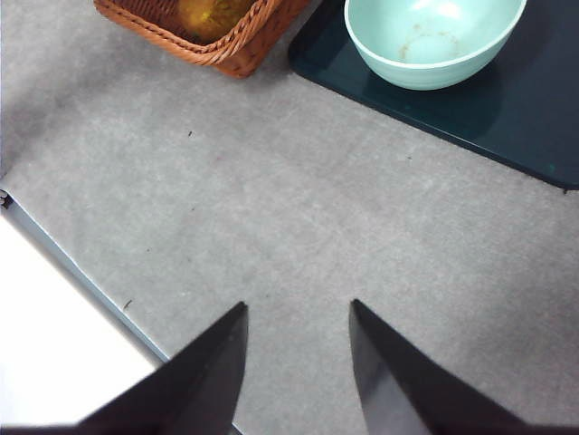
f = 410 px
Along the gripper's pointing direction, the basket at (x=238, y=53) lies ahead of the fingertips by 261 mm.
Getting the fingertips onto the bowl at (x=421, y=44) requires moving 101 mm to the right, 81 mm up and 257 mm forward.
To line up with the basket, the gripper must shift left.
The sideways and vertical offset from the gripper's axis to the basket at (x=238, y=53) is 49 mm to the left and 75 mm up.
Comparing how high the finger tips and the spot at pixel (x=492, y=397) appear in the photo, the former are higher.
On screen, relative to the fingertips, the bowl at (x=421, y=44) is higher.
